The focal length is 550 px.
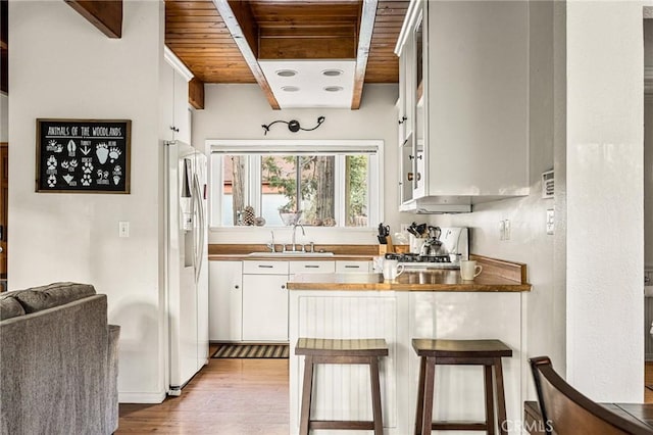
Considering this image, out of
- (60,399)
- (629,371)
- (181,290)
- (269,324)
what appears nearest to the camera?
(629,371)

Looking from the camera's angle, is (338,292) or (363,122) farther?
(363,122)

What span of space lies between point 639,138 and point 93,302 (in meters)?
2.41

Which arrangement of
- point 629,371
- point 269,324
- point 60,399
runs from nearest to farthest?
point 629,371 < point 60,399 < point 269,324

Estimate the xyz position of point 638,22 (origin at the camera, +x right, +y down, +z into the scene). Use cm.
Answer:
(105, -65, 186)

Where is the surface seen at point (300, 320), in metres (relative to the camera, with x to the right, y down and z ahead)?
(-0.13, 0.51, 2.72)

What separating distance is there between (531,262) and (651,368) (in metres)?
1.47

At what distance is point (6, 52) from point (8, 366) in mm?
3320

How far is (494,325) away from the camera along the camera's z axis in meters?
2.71

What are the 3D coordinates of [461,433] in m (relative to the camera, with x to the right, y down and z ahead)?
(0.66, 1.06, 2.70)

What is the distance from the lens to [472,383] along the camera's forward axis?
2.71m

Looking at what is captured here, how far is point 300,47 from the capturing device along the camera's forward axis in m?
4.04

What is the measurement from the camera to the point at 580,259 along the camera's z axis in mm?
1884

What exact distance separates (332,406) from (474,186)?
1.31m

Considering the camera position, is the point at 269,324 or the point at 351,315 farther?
the point at 269,324

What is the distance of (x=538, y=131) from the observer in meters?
2.63

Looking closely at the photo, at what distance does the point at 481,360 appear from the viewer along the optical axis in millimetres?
2463

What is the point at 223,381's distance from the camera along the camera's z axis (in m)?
4.07

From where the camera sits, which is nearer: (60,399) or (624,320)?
(624,320)

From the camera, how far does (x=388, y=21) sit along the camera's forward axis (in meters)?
3.73

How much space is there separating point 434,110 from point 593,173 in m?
1.05

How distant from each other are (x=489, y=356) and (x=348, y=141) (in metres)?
3.60

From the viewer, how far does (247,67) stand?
5090mm
